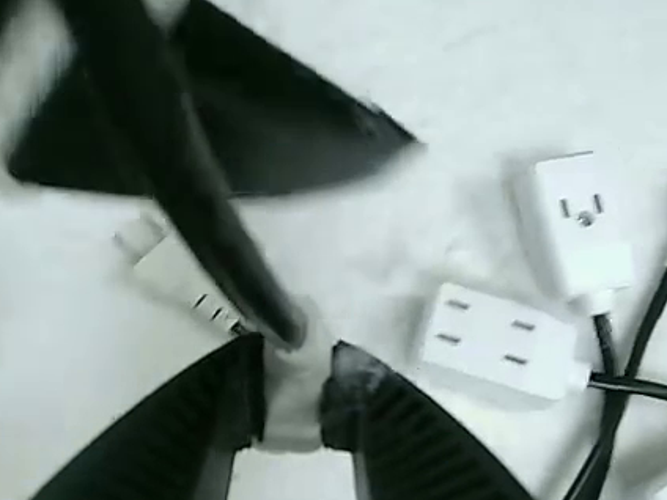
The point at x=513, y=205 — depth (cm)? Looking through the camera, the point at x=513, y=205 is about 28.6 cm away.
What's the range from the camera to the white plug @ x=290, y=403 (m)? The camera sees the white plug @ x=290, y=403 at a depth of 0.126 m.
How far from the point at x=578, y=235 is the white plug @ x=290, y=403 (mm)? distance from the white plug @ x=290, y=403 to the point at x=578, y=235 is roughly 166 mm
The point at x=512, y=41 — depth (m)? The distance from the camera to the point at x=512, y=41 is 0.331 m.
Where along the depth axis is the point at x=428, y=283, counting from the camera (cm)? The depth of the point at x=428, y=283 is 26.3 cm.
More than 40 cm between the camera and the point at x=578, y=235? no
